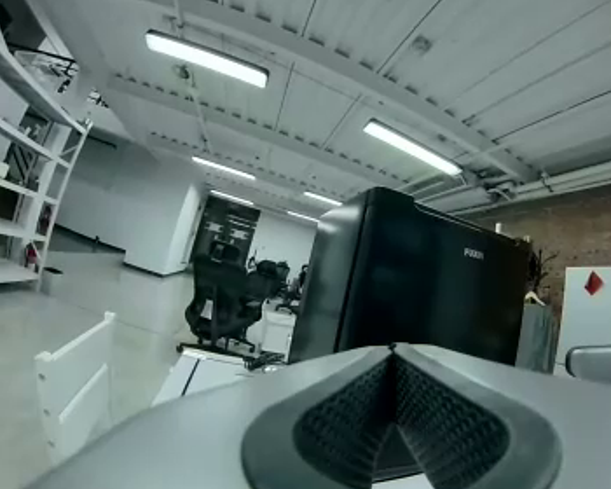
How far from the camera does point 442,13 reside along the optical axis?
1.178 metres

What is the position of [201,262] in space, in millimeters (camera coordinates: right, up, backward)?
(-887, -161, -2320)

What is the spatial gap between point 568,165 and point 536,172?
41.8 cm

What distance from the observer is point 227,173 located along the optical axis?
15.761 feet

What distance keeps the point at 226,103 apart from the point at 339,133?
1.549 metres

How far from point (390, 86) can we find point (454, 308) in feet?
7.410

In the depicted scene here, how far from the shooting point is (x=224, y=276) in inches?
94.47

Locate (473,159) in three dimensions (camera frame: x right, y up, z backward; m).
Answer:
(2.010, 1.037, -2.652)

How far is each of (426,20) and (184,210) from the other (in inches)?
196.07

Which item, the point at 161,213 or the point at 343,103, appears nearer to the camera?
the point at 343,103

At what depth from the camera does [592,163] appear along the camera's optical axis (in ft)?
5.690

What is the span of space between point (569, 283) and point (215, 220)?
5047 mm

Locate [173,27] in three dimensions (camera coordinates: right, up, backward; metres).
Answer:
(-1.291, 1.813, -1.896)

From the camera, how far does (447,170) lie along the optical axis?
2.464 meters

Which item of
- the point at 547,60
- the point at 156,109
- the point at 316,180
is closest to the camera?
the point at 547,60

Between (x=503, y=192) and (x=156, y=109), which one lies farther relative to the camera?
(x=156, y=109)

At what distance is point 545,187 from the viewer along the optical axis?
203.6 centimetres

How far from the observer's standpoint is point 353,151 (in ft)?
11.794

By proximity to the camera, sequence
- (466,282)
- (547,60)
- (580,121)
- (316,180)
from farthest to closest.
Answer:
(316,180) → (580,121) → (547,60) → (466,282)

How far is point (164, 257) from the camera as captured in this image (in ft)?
16.917

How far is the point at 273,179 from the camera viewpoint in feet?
15.789

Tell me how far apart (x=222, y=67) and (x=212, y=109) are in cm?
169.0

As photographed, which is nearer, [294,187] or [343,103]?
[343,103]
